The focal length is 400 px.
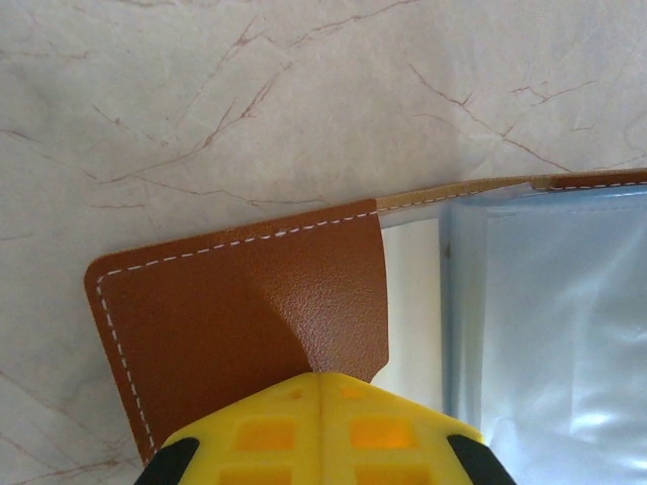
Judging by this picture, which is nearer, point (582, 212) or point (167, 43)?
point (167, 43)

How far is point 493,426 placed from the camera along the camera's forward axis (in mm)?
113

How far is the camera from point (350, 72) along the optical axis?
7.8cm

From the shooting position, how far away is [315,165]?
0.081 meters

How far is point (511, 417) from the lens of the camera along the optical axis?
0.114m

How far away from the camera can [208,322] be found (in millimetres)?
80

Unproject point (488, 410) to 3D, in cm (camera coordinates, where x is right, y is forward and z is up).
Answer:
(4.8, 11.1, -4.7)

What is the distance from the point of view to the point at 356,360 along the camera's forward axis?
0.095 metres

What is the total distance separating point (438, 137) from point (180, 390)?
78 mm

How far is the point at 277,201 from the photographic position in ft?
0.263

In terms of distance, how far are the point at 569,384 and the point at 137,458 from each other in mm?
117

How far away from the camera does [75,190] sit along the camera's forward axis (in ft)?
0.220

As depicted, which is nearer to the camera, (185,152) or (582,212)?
(185,152)

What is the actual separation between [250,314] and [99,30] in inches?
2.22

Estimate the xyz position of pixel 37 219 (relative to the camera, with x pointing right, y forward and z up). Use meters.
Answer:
(-0.047, 0.067, 0.004)

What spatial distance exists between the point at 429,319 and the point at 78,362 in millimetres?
78

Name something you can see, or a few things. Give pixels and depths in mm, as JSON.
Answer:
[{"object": "card holder", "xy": [234, 304], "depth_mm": 81}]

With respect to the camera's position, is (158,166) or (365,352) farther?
(365,352)
